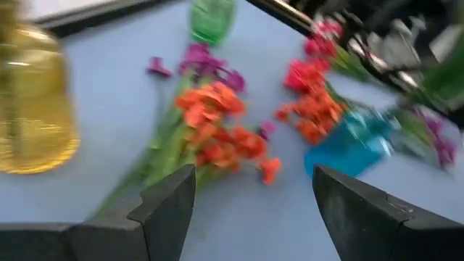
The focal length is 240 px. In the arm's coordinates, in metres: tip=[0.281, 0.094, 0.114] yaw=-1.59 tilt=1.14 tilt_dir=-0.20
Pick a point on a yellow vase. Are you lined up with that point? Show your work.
Yellow vase: at (39, 137)
Where the gripper would land, going straight down: (193, 253)
Error right in the picture ≈ -0.133 m
Error up in the picture ≈ 0.055 m
Picture right, in the arm's axes = (cos(yaw), sin(yaw)) = (cos(-1.59), sin(-1.59)) = (-0.019, -1.000)
Picture up, in the arm's axes = (-sin(yaw), cos(yaw)) = (1.000, -0.019)
Move = error right × picture right + error up × picture up = -0.133 × (-0.019, -1.000) + 0.055 × (1.000, -0.019) = (0.058, 0.132) m
New position = tip + move = (0.281, 0.094) + (0.058, 0.132) = (0.339, 0.226) m
Length of the move = √(0.058² + 0.132²) = 0.144 m
Lined up (within 0.02 m)? 0.144 ≥ 0.02, so no
